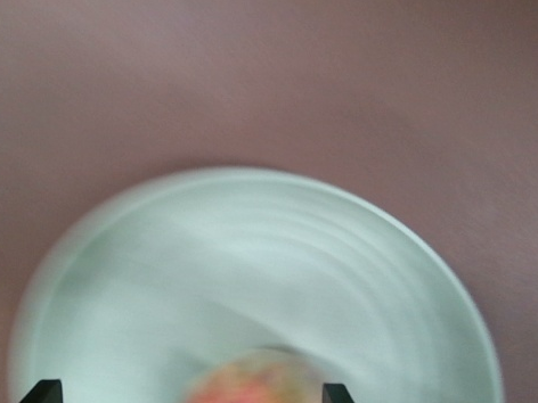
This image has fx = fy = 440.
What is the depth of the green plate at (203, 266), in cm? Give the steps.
True size ≈ 24.2 cm
Opposite edges: (11, 355), (474, 307)
Size in pixels = sqrt((474 - 11)^2 + (355 - 307)^2) = 465 px
Depth = focal length * true size / size in pixels = 440 * 24.2 / 465 = 22.9 cm
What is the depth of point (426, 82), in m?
0.192
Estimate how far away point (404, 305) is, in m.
0.204
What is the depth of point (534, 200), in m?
0.193
